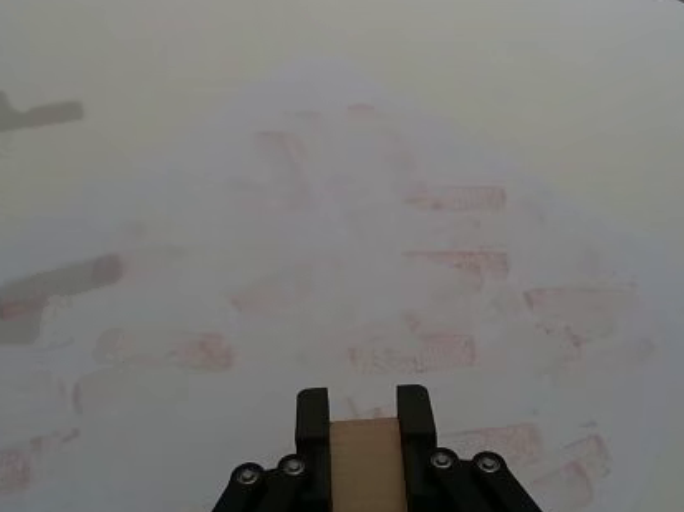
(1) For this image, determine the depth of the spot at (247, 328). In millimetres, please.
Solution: 213 mm
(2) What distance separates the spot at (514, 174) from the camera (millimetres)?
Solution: 269 mm
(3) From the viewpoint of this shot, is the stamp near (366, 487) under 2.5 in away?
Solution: no
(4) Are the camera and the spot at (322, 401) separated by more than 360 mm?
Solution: no
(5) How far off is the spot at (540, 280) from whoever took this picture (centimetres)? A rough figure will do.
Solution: 24 cm
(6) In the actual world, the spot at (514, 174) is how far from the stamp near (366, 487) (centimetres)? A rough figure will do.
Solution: 16 cm
